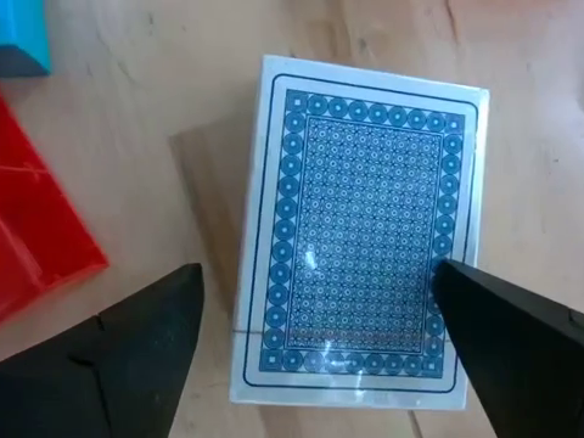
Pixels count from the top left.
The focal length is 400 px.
Measured from the fingertips, the blue-backed card deck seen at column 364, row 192 is 1 inch away.
